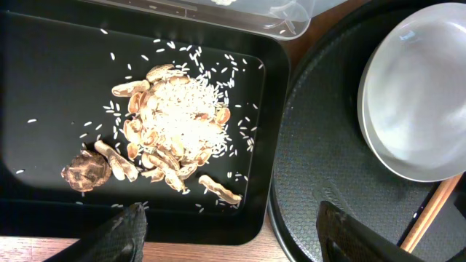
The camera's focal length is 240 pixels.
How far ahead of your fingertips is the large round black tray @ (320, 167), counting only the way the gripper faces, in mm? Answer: 149
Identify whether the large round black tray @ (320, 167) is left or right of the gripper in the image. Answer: right
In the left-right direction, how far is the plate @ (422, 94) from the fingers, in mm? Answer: right by 217
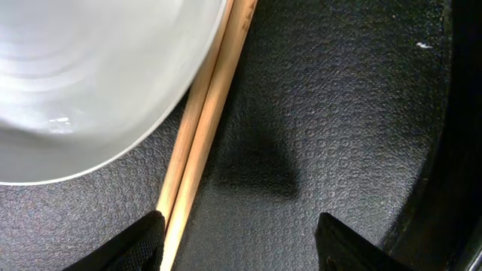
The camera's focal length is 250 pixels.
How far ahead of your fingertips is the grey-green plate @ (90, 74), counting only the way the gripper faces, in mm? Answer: 36
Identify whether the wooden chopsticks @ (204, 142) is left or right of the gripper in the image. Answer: left
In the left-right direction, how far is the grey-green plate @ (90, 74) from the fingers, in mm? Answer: left by 65
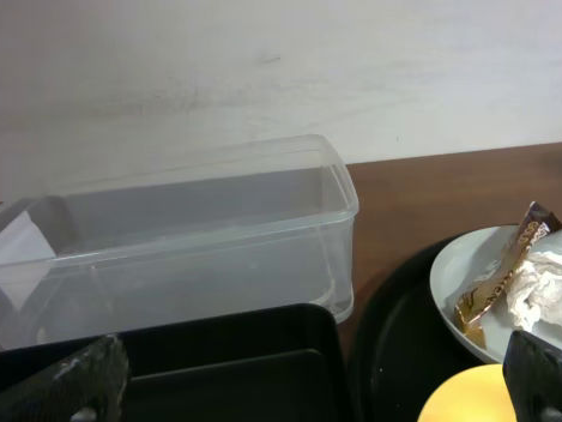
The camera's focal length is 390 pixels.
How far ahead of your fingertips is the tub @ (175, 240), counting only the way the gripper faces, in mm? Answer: 173
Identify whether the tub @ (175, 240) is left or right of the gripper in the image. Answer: left
